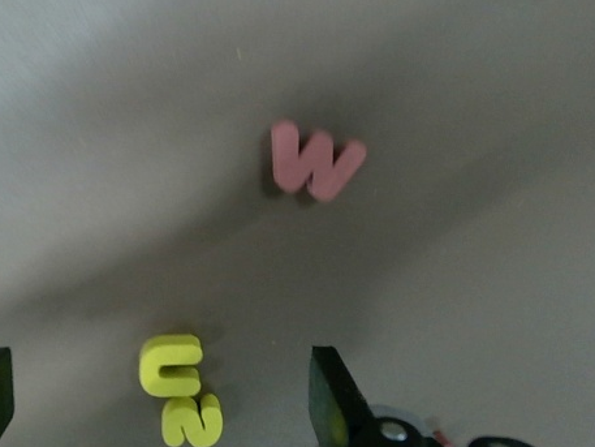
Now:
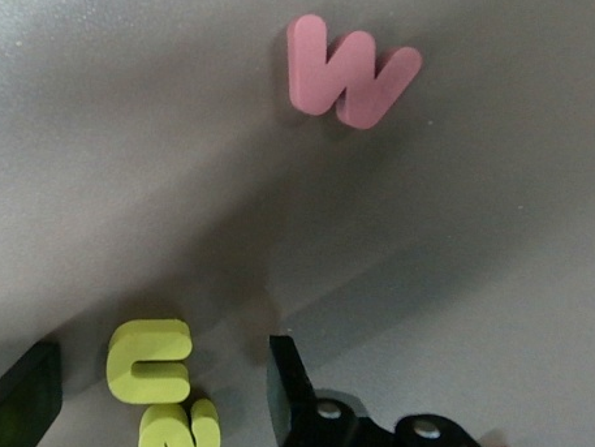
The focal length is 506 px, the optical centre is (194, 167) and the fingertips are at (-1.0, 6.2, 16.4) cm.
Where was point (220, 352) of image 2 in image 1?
[222, 359]
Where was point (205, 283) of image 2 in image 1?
[211, 308]
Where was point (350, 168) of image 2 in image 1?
[316, 227]
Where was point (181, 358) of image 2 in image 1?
[194, 363]
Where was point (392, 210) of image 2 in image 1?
[346, 256]
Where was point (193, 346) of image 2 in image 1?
[203, 354]
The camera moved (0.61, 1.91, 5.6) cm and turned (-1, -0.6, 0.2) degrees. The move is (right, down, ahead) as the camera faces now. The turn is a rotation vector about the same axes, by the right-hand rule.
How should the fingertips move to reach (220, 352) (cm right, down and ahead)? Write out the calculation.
Same point in image 1: (222, 359)
Lens distortion: small
Without the rotation = (222, 359) rotated by (1, 0.6, -0.2) degrees = (228, 349)
Disparity in x = 228 - 220 = 8 px, too small to triangulate
Depth by eye: about 15.3 cm
Right of the camera = (x - centre x) * depth / focal length = (220 - 194) * 15.3 / 506 = 0.8 cm
Down from the camera = (y - centre y) * depth / focal length = (352 - 167) * 15.3 / 506 = 5.6 cm
Offset = (right, down, depth) - fingertips = (0.8, 5.6, 15.3) - (-1.0, 6.2, 16.4) = (1.8, -0.6, -1.1) cm
Would closing now pinch that exact spot? yes
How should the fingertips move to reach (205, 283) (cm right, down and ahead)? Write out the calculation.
Same point in image 1: (211, 308)
Lens distortion: small
Without the rotation = (211, 308) rotated by (1, 0.6, -0.2) degrees = (217, 299)
Disparity in y = 299 - 283 = 16 px
Pixels from centre = 299 - 167 = 132 px
Depth = (focal length * move down - pixels from centre * move ahead) / disparity = (506 * 1.91 - 132 * 5.6) / 16 = (966.46 - 739.2) / 16 = 227.26 / 16 = 14.2 cm
Right of the camera = (x - centre x) * depth / focal length = (205 - 194) * 14.2 / 506 = 0.3 cm
Down from the camera = (y - centre y) * depth / focal length = (283 - 167) * 14.2 / 506 = 3.3 cm
Offset = (right, down, depth) - fingertips = (0.3, 3.3, 14.2) - (-1.0, 6.2, 16.4) = (1.3, -2.9, -2.2) cm
Would closing now pinch that exact spot? no
